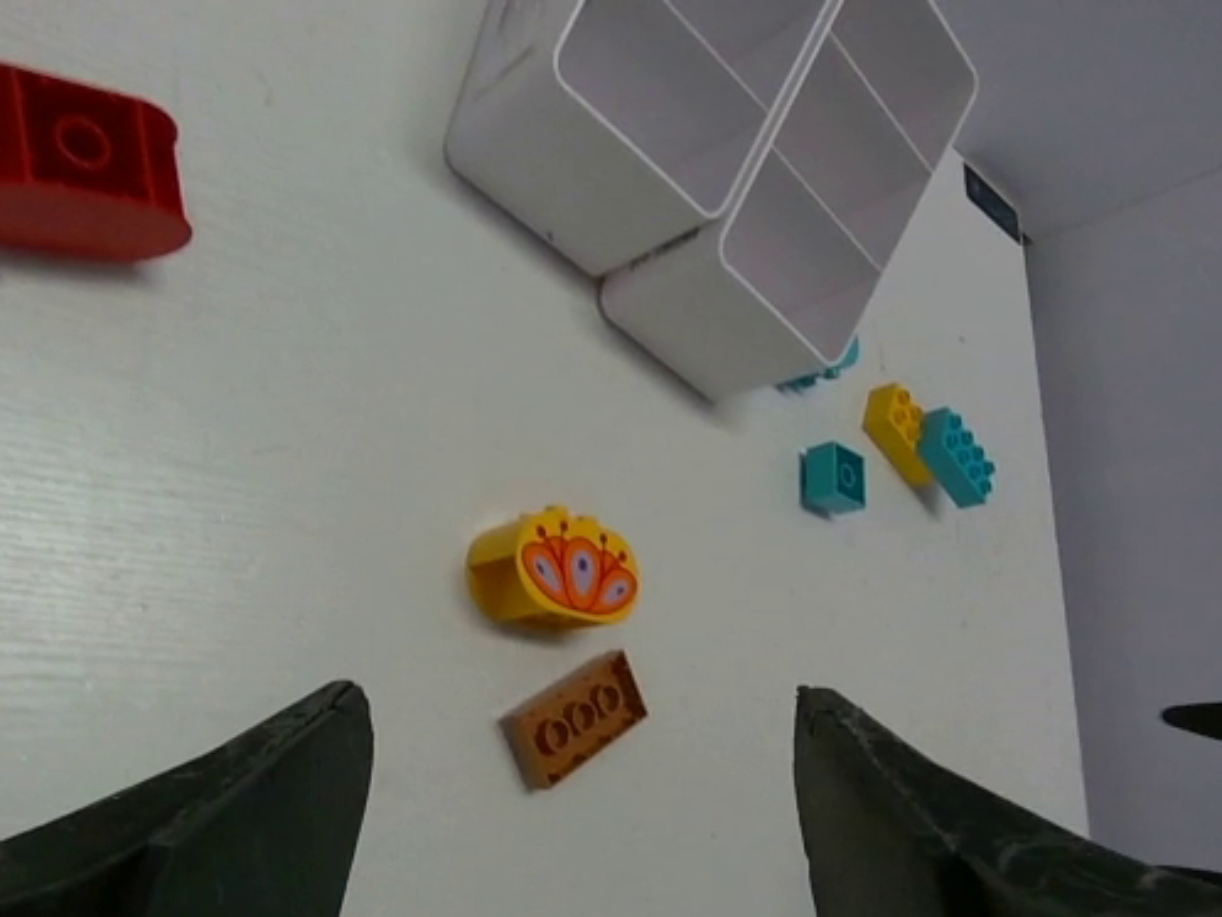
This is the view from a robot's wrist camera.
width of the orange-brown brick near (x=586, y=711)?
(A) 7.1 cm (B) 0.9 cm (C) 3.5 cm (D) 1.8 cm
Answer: C
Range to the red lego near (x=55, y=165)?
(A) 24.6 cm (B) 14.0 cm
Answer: A
